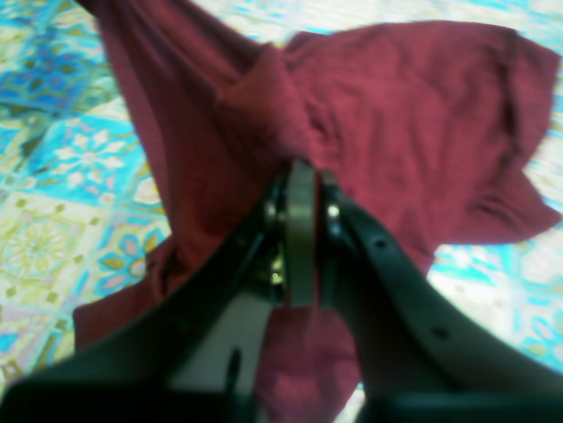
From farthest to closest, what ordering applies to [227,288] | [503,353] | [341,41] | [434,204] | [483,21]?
[483,21] → [341,41] → [434,204] → [227,288] → [503,353]

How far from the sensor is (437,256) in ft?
0.884

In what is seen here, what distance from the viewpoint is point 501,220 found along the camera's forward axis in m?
0.276

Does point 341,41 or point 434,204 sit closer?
point 434,204

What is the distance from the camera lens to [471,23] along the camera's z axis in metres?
0.349

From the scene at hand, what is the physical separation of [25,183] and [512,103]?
1.551 feet

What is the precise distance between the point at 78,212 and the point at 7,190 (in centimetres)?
7.0

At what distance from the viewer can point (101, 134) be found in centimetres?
32.7

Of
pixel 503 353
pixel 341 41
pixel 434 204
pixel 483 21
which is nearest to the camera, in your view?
pixel 503 353

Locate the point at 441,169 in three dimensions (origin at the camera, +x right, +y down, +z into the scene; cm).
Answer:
(14.5, -3.8, 27.9)

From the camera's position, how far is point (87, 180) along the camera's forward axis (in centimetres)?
31.0

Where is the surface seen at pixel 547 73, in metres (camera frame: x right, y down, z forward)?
(0.307, -0.160, 0.344)

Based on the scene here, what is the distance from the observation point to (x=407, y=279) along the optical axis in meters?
0.067

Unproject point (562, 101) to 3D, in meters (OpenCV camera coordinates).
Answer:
(0.318, -0.124, 0.336)

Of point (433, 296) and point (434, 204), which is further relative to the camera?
point (434, 204)

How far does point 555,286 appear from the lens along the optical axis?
26.8cm

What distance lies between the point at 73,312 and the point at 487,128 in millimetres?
401

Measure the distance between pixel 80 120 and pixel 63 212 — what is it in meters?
0.096

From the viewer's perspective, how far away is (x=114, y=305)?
25.3 centimetres

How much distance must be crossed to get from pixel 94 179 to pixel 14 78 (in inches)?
6.03

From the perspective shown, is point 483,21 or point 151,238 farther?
point 483,21

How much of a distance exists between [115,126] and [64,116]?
0.171ft

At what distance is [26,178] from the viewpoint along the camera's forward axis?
1.019 ft
